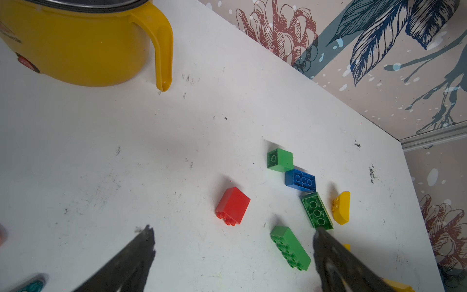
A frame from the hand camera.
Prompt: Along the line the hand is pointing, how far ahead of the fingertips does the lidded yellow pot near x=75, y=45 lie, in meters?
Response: 0.123

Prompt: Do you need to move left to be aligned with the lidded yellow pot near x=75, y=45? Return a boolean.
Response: true

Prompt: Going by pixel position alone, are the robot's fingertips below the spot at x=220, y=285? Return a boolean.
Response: false

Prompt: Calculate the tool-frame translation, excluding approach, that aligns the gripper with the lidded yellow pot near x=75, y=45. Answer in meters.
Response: left: 0.155 / up: 0.095

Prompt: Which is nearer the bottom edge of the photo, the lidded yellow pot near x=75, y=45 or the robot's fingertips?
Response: the robot's fingertips

